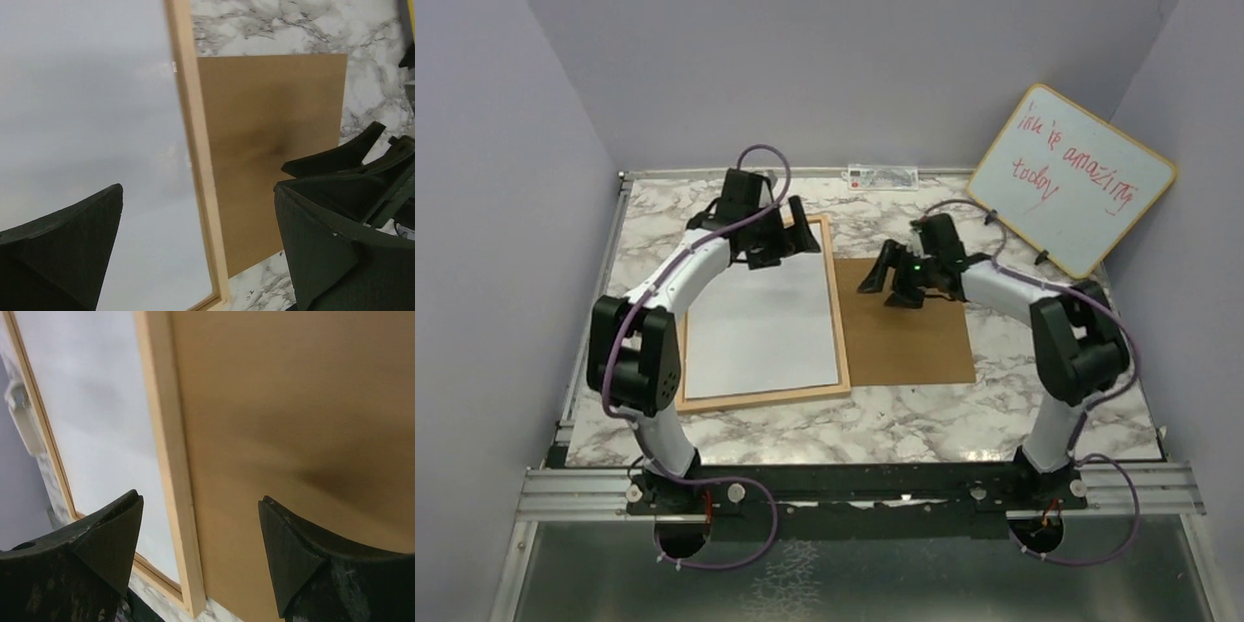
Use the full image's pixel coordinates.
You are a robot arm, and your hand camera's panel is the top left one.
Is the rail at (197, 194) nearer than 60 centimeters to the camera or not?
yes
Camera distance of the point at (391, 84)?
About 49.0 centimeters.
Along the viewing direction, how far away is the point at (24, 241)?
Close to 7.1 centimeters.
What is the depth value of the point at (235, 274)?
It's roughly 38.1 centimeters from the lens.
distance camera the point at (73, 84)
The depth is 21.5 centimeters.
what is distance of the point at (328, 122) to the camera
About 41.2 centimeters.
